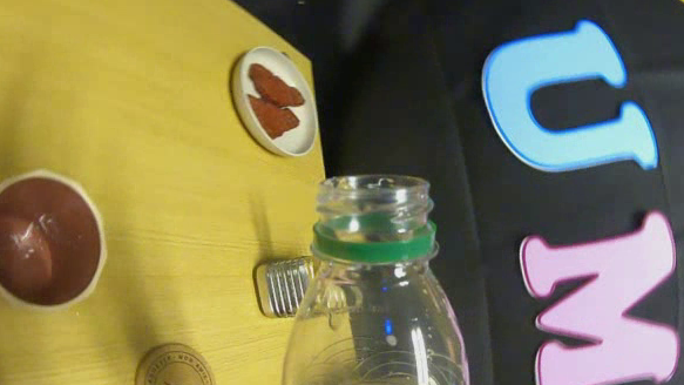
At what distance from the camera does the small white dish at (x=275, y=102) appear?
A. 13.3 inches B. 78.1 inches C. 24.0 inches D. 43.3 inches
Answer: C
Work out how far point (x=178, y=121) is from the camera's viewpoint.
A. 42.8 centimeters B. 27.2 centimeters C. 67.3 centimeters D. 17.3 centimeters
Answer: A
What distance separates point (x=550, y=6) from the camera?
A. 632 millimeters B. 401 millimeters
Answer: A
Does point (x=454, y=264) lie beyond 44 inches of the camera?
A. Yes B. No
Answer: B
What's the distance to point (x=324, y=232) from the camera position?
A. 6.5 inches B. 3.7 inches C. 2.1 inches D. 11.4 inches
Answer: B
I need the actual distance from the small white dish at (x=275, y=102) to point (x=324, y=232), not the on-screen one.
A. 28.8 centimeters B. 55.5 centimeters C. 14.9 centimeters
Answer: B
